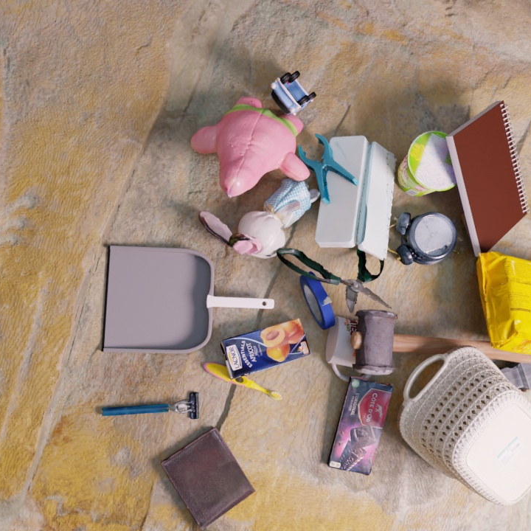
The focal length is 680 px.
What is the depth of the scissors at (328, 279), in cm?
105.9
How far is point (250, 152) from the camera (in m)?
0.996
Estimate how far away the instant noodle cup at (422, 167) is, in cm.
112.7
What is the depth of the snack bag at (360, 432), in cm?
108.9
